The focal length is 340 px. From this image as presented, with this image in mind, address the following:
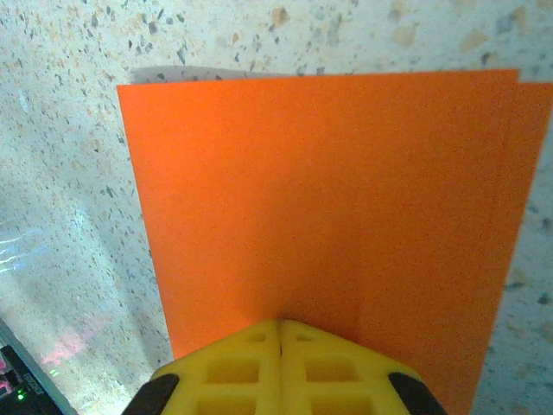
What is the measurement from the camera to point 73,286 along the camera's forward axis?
0.647 feet

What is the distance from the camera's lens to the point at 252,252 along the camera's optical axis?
0.088 m

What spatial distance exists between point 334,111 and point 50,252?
0.690ft

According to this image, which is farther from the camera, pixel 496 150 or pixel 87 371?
pixel 87 371

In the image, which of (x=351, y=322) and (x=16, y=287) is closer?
(x=351, y=322)

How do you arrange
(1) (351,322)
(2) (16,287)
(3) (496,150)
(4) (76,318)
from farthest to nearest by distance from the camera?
1. (2) (16,287)
2. (4) (76,318)
3. (1) (351,322)
4. (3) (496,150)

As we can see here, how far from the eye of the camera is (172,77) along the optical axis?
0.088 m

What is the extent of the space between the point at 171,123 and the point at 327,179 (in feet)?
0.158

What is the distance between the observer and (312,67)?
0.208 feet

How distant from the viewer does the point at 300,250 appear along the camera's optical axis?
7.8cm

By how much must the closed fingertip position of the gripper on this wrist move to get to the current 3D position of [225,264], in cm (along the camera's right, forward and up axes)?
(-1.6, 0.3, 1.9)

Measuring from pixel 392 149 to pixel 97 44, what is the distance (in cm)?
9.8

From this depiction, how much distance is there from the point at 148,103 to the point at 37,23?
0.070 m

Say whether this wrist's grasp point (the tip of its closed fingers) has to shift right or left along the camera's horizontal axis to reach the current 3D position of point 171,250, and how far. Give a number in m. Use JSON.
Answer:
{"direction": "left", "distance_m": 0.036}

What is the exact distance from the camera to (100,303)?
17.8 cm

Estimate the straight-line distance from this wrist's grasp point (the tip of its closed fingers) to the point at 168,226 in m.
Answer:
0.049

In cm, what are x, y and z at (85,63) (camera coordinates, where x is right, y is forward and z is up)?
(-6.4, 11.1, 4.9)

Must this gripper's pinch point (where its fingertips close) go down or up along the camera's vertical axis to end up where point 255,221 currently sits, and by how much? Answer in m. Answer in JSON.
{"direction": "up", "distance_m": 0.032}

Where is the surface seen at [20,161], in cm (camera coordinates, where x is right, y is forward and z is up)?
(-14.1, 18.4, 2.7)

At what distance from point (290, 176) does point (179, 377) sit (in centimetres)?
4.5

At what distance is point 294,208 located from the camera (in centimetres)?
7.5

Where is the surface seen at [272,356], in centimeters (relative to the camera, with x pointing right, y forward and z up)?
(-0.1, 7.0, -3.0)

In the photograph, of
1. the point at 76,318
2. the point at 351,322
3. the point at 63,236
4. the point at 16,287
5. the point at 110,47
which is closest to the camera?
the point at 351,322

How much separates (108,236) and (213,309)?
2.62 inches

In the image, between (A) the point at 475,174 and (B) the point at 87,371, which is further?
(B) the point at 87,371

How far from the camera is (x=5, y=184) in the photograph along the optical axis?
217mm

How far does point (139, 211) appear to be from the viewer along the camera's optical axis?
0.395 ft
